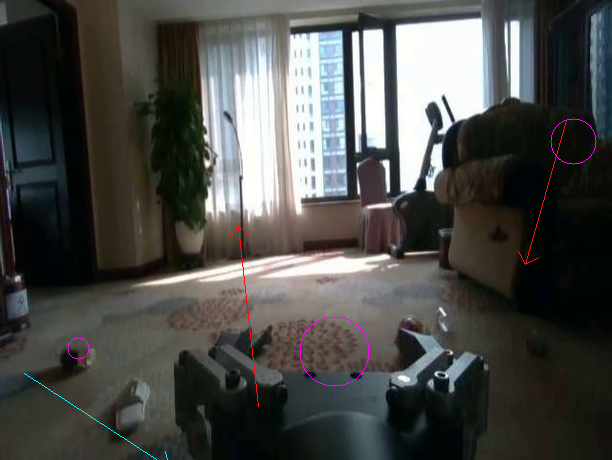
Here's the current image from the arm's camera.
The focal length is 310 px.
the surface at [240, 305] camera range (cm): 213
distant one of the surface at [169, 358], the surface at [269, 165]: surface at [269, 165]
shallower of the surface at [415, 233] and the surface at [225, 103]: surface at [415, 233]
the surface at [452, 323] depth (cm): 165
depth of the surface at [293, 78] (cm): 410
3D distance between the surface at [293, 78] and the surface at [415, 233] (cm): 218
